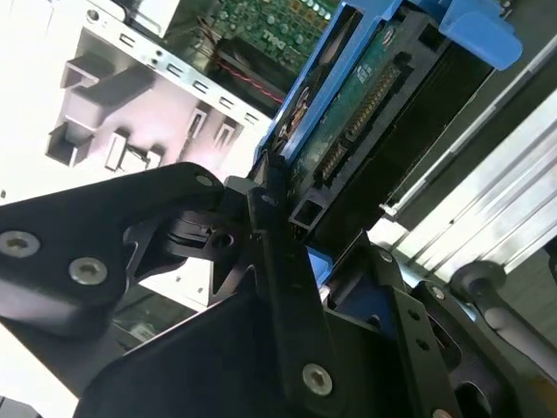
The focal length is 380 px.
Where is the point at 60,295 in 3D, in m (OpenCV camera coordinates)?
(-0.035, 0.014, 0.061)

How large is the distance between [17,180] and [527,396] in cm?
62.7

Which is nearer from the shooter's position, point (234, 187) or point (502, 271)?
point (234, 187)

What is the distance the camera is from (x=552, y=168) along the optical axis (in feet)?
1.611

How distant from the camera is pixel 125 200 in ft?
0.288

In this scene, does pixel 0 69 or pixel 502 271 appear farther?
pixel 502 271

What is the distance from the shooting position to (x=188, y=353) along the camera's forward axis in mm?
65

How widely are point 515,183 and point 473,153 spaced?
0.851ft

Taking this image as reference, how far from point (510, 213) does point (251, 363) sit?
56.5 centimetres

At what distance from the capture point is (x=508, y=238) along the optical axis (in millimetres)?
549

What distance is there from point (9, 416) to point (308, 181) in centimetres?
131.2

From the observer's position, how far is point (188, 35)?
0.340m

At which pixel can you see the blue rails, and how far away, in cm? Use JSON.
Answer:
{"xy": [477, 32], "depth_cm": 9.1}

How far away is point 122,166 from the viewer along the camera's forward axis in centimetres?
50.6

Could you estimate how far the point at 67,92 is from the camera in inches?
18.36

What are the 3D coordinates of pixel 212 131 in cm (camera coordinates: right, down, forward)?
(-8.2, -9.6, 47.9)

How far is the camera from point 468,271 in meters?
0.575

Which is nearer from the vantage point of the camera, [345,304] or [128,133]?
[345,304]
